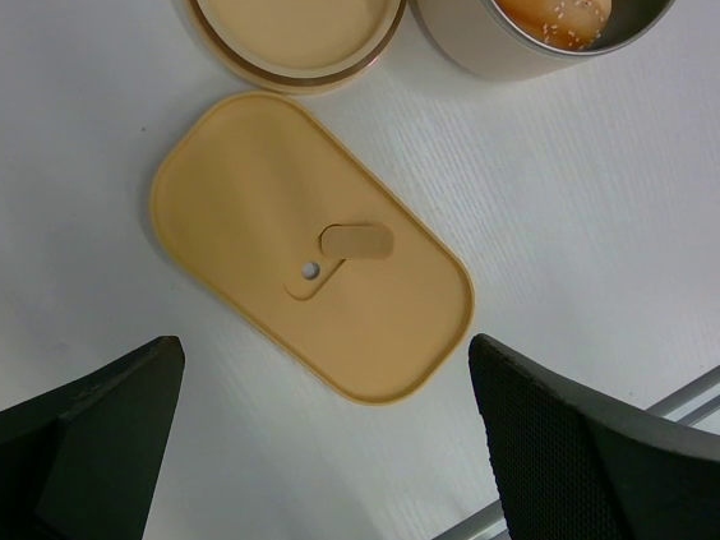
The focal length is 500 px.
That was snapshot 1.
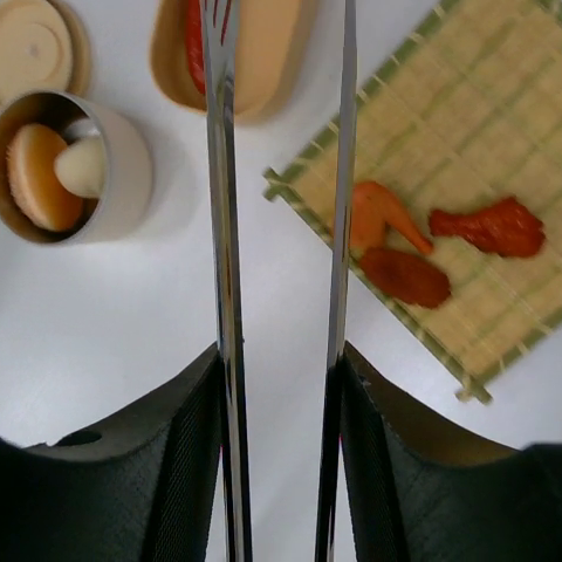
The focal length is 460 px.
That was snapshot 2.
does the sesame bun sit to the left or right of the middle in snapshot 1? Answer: right
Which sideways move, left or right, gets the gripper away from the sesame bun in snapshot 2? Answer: right
